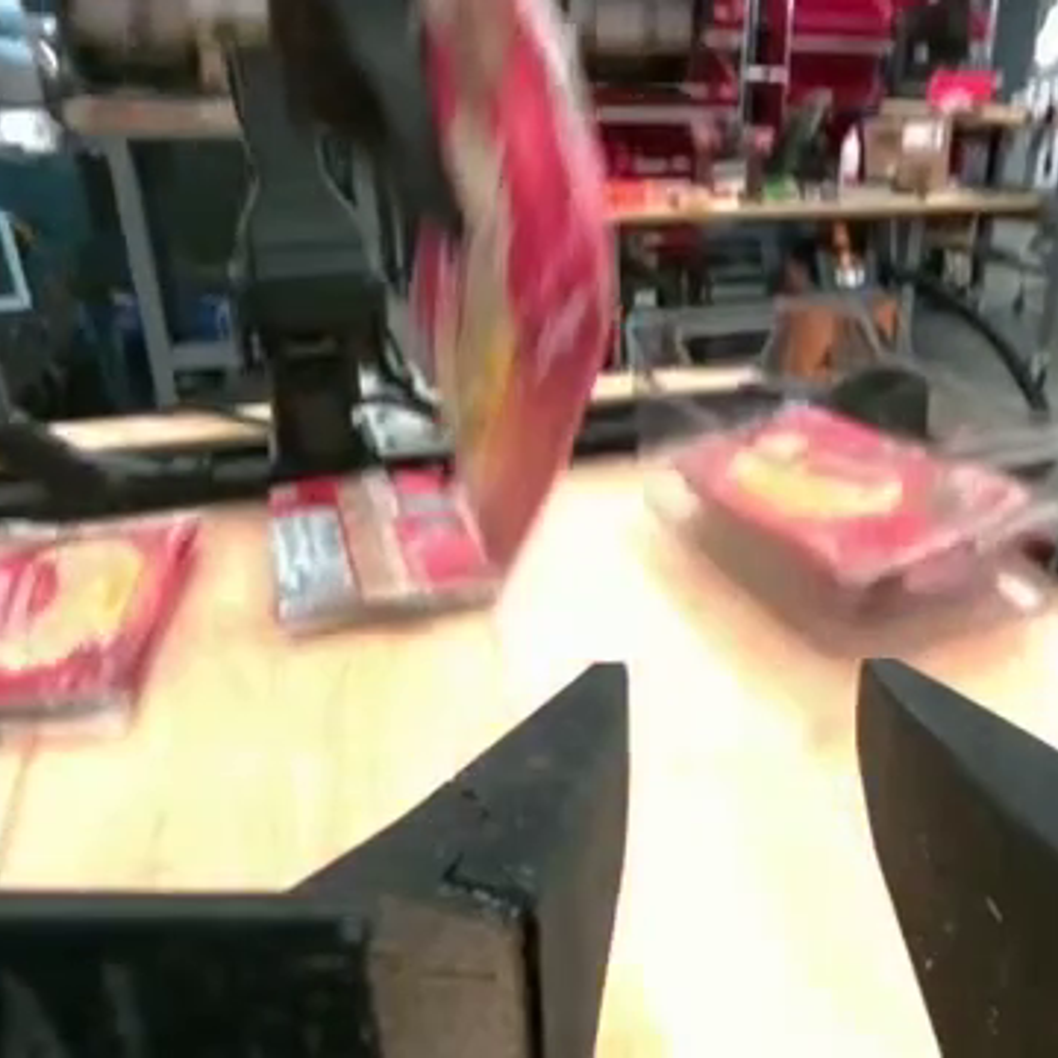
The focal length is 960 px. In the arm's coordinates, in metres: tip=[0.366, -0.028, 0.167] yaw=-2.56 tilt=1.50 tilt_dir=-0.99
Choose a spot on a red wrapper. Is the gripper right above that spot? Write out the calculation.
Red wrapper: at (27, 648)
Spot straight below the gripper: below the picture
Gap right in the picture ≈ -0.278 m
Gap up in the picture ≈ 0.254 m
Picture right, in the arm's axes = (cos(yaw), sin(yaw)) = (cos(-2.56), sin(-2.56)) = (-0.836, -0.549)
Picture up, in the arm's axes = (-sin(yaw), cos(yaw)) = (0.549, -0.836)
Move = gap right · picture right + gap up · picture up = -0.278 · (-0.836, -0.549) + 0.254 · (0.549, -0.836) = (0.372, -0.060) m
Target = tip + move = (0.366, -0.028) + (0.372, -0.060) = (0.738, -0.088) m
Distance to move = √(0.372² + (-0.060)²) = 0.377 m
Lined up (within 0.02 m)? 0.377 ≥ 0.02, so no
